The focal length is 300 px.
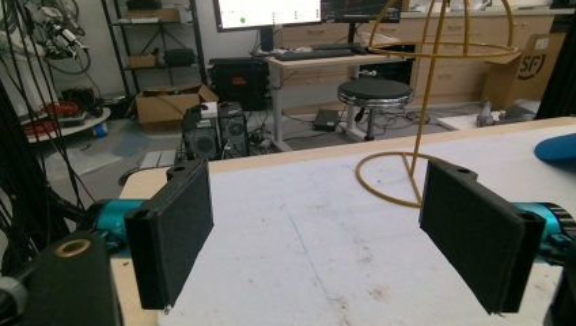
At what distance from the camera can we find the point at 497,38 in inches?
114.14

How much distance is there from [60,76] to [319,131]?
8.341 feet

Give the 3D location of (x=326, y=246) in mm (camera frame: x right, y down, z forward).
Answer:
(41, 88, 312)

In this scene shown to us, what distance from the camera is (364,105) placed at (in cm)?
119.3

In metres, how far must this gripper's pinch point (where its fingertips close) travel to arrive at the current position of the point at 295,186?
0.310

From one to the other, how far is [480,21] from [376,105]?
2490mm

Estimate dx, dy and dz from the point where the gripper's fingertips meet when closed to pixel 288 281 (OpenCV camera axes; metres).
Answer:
(-0.009, 0.102, 0.158)

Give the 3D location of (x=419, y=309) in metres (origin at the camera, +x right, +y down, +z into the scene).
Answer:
(0.109, 0.121, 0.243)

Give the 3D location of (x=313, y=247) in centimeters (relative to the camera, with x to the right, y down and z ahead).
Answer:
(2.6, 8.9, 31.0)

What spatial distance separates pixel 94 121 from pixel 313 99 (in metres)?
1.808

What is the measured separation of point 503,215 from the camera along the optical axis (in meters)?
0.067

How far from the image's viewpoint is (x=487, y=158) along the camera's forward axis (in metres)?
0.484

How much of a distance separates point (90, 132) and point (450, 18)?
3.403 metres

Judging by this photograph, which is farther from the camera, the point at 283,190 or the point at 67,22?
the point at 67,22

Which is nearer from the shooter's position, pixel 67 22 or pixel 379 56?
pixel 379 56

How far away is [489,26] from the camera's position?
2841mm

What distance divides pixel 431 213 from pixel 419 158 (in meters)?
0.429

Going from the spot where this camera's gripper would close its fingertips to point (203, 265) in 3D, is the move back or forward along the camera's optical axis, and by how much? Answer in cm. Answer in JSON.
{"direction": "forward", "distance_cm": 17.9}

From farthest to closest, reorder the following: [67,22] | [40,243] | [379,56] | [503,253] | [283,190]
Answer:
[67,22]
[379,56]
[40,243]
[283,190]
[503,253]

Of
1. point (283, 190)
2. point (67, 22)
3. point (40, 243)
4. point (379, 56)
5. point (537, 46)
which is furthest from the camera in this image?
point (537, 46)

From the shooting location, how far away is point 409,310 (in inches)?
9.56

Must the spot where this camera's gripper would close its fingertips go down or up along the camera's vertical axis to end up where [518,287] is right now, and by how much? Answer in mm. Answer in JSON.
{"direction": "down", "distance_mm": 21}

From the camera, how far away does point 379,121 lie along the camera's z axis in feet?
8.636

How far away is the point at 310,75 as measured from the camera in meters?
2.417

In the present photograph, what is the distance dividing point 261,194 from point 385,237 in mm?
169

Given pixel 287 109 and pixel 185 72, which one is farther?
pixel 185 72

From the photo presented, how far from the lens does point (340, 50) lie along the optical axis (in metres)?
1.733
